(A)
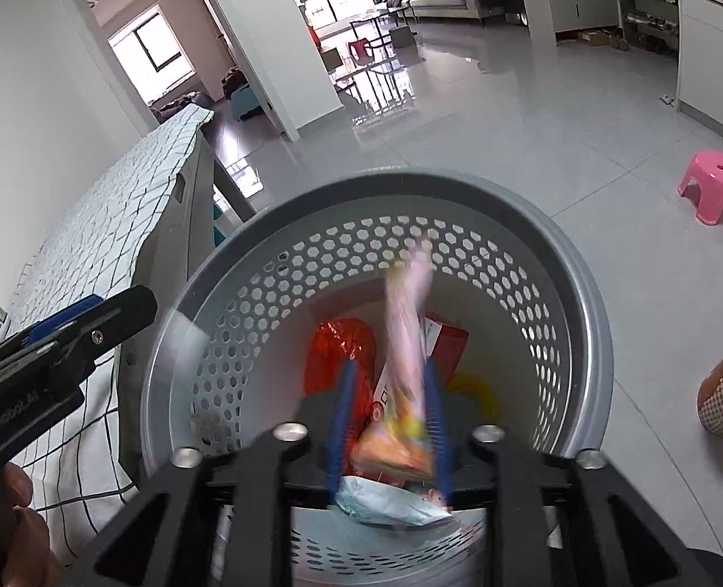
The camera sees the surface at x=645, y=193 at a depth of 94cm.
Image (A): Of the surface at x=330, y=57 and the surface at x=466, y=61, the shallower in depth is the surface at x=466, y=61.
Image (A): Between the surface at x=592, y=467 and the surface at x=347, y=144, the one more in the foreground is the surface at x=592, y=467.
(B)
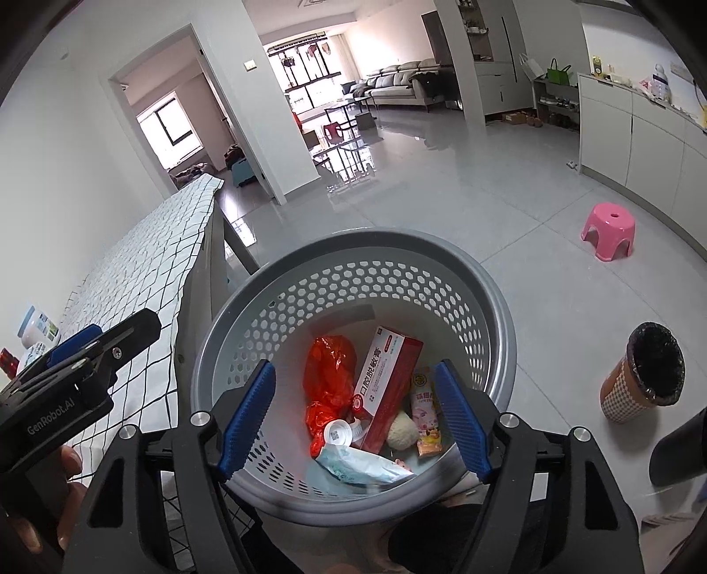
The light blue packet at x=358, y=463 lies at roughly 26cm from the camera.
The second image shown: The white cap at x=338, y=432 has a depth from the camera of 31cm.
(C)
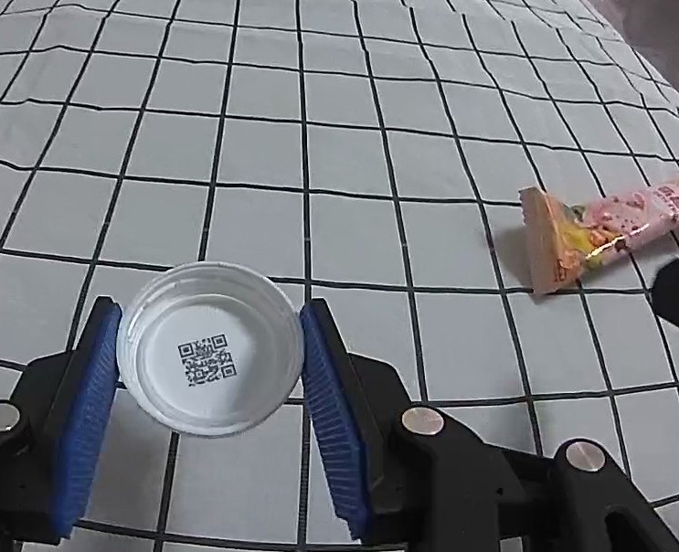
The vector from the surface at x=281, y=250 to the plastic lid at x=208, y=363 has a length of 9cm.
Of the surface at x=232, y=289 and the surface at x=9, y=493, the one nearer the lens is the surface at x=9, y=493.
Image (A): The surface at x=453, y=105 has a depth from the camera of 179cm.
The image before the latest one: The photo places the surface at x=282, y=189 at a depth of 221cm.
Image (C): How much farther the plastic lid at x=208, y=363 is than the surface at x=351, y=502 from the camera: 4cm.
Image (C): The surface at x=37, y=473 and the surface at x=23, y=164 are 19cm apart.
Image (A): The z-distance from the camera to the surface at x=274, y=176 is 195cm.
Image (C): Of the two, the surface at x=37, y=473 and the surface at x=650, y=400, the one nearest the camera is the surface at x=37, y=473.
